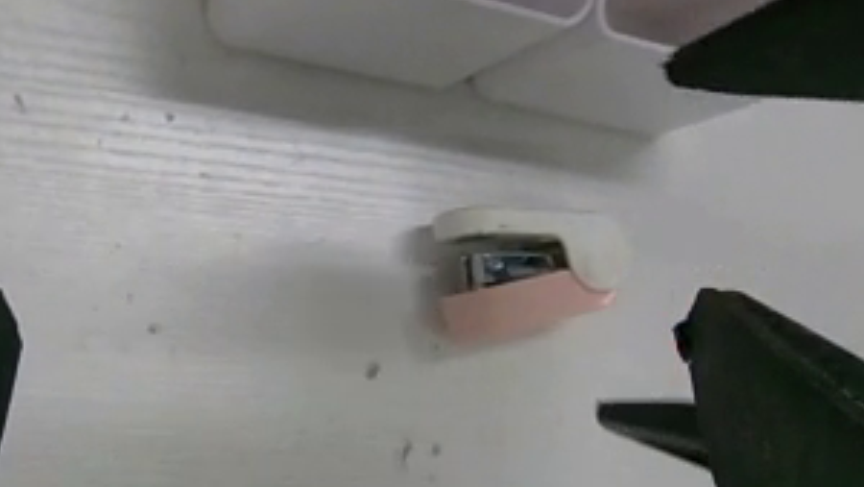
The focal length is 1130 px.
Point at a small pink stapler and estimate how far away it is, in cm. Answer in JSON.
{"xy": [531, 272], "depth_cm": 36.0}
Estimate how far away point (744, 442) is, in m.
0.13
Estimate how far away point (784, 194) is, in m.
0.46
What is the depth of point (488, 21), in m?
0.32
